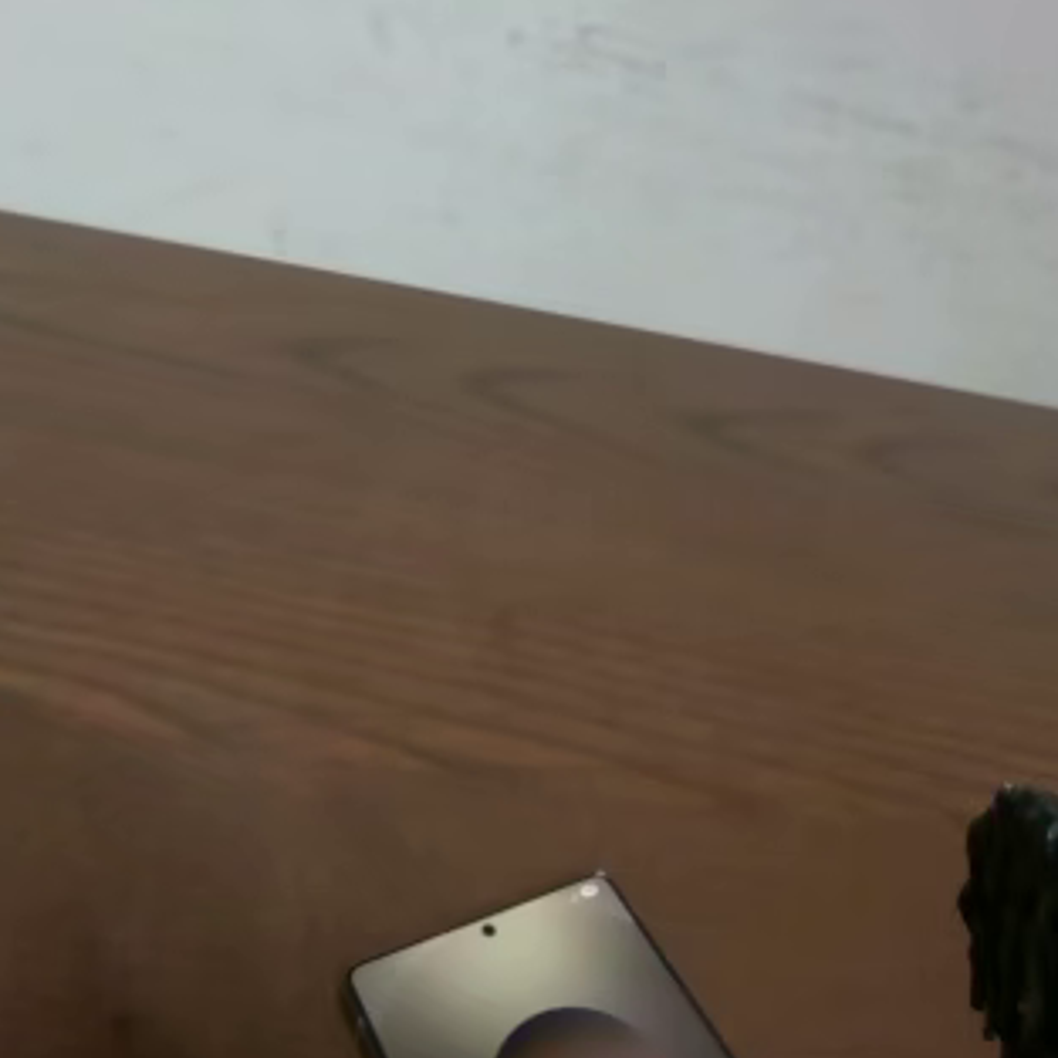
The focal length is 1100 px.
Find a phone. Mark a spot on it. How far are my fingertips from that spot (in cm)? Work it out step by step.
Where the fingertips would meet: pixel (447, 849), depth ≈ 9.5 cm
Phone: pixel (542, 988), depth ≈ 26.2 cm
Ahead = object depth - fingertip depth = 26.2 - 9.5 = 16.7 cm
Right of the fingertips ≈ 2.1 cm
Down from the fingertips ≈ 9.3 cm
Straight-line distance = √(ahead² + right² + down²) = √(16.7² + 2.1² + 9.3²) = 19.2 cm
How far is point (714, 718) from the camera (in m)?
0.372
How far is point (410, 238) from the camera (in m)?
0.617
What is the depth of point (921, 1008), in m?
0.290
